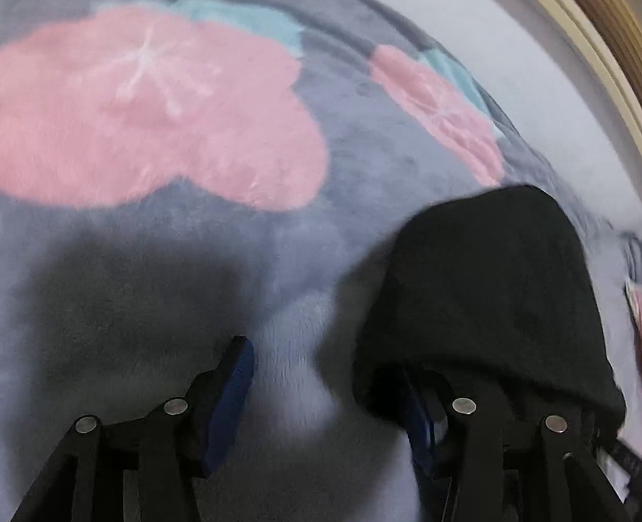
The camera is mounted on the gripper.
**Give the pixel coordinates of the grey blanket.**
column 132, row 268

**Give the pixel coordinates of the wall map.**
I don't see any wall map in this image.

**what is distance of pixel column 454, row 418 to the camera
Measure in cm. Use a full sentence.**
Pixel column 454, row 418 sits 6.8 cm from the camera.

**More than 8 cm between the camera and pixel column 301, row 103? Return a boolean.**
true

